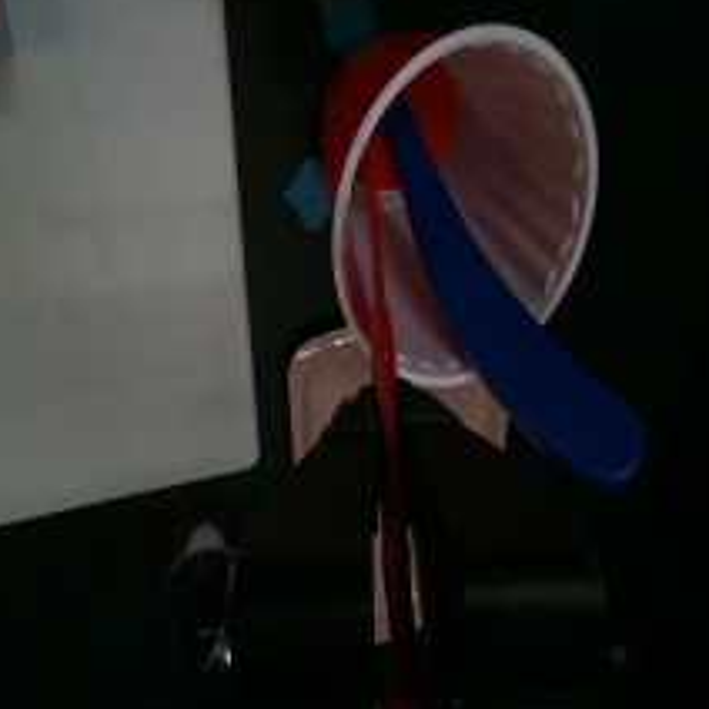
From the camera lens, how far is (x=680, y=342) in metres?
0.420

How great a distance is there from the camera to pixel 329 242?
0.301 m

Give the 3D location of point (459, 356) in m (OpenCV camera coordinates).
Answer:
(0.045, 0.001, 0.226)

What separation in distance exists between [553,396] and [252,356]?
0.183 m

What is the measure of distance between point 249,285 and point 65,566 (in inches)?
7.22

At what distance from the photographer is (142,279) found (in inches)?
10.92

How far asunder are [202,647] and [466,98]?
0.306 metres

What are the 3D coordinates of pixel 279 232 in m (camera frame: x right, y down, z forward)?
(-0.042, -0.051, 0.290)

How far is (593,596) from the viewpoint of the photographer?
0.205 feet

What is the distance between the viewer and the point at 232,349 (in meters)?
0.308

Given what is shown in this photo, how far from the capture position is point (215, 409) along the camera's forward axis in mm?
320

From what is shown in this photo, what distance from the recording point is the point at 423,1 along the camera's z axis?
0.265 metres

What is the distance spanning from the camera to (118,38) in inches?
9.19

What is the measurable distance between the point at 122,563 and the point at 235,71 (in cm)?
24.4

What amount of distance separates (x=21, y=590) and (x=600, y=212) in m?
0.418

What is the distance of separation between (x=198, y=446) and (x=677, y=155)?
34.8 cm

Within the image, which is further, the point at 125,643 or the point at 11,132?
the point at 125,643

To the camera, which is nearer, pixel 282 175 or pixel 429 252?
pixel 429 252

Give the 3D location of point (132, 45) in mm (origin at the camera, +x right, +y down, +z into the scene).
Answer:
(-101, -105, 236)

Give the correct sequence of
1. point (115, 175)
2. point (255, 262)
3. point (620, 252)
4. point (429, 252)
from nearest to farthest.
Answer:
1. point (429, 252)
2. point (115, 175)
3. point (255, 262)
4. point (620, 252)

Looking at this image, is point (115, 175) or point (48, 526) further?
point (48, 526)

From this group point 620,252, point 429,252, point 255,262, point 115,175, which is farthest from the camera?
point 620,252

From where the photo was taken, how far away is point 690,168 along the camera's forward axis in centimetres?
35.6
